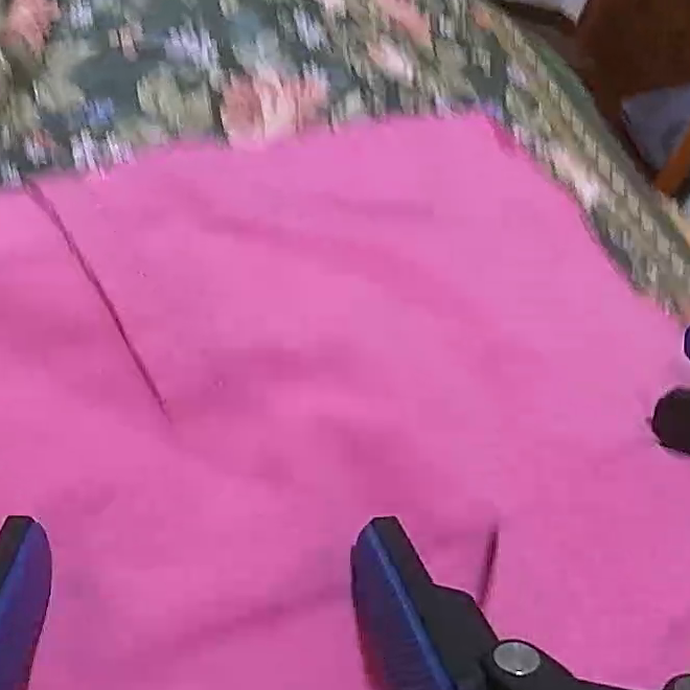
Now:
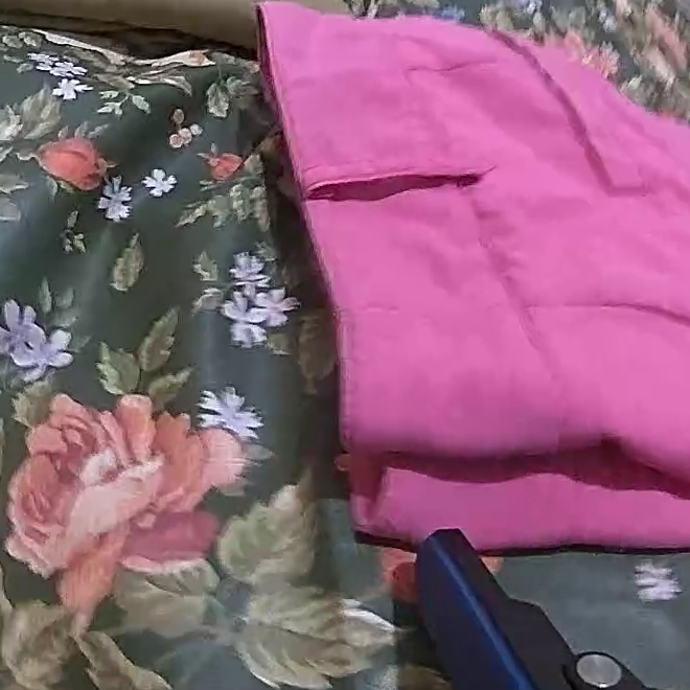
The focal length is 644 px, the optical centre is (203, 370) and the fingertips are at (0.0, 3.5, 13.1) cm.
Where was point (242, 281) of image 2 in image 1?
out of view
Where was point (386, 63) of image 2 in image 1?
out of view
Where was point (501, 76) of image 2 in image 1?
[18, 286]
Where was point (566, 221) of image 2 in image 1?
[103, 513]
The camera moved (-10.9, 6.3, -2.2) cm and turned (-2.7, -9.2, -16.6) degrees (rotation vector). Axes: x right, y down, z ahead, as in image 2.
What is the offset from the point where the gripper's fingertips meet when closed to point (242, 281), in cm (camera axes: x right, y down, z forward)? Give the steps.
Same point in image 1: out of view, so can't triangulate
Depth by eye ≈ 18.0 cm
Right of the camera = (x - centre x) × depth / focal length = (242 - 203) × 18.0 / 644 = 1.1 cm
Down from the camera = (y - centre y) × depth / focal length = (281 - 370) × 18.0 / 644 = -2.5 cm
Offset = (right, down, depth) - fingertips = (1.1, -2.5, 18.0) - (0.0, 3.5, 13.1) = (1.1, -6.0, 4.9) cm
If I closed now, would that point be between the fingertips? no
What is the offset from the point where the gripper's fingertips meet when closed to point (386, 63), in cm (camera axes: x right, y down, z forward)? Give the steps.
Same point in image 1: out of view, so can't triangulate
Depth by eye ≈ 19.1 cm
Right of the camera ≈ 6.1 cm
Down from the camera ≈ -10.3 cm
Offset = (right, down, depth) - fingertips = (6.1, -10.3, 19.1) - (0.0, 3.5, 13.1) = (6.1, -13.8, 6.0) cm
If I closed now, would that point be between the fingertips? no
